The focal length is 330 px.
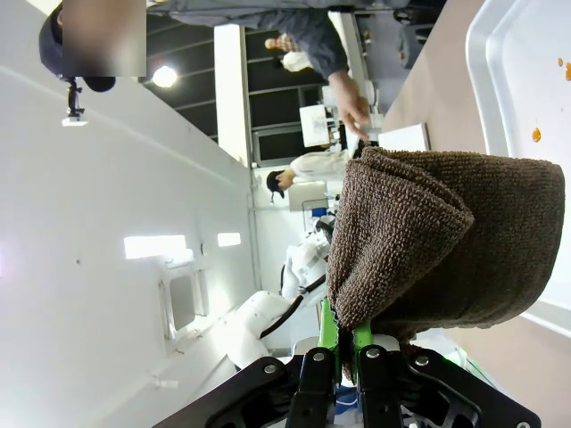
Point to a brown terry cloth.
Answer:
(446,250)

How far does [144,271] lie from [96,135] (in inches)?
45.73

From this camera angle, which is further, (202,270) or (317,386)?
(202,270)

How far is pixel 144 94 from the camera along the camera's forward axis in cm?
276.5

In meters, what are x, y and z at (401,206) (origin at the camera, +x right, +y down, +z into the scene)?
(0.037, -0.005, 0.096)

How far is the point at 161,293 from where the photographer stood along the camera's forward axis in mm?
2767

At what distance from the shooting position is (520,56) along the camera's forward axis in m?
0.251

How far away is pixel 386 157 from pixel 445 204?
0.025 m

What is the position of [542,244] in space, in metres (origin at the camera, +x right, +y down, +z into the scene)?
(0.117, 0.009, 0.112)

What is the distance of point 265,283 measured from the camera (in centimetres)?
600.4

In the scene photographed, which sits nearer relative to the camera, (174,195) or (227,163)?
(174,195)

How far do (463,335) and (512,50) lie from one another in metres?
0.472

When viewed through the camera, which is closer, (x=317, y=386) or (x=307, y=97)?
(x=317, y=386)

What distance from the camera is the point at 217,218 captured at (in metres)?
4.458

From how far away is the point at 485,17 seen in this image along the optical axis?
0.892ft

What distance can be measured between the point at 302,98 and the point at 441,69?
6.398 meters

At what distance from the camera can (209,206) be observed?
4.220 meters

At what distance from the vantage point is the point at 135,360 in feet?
7.107
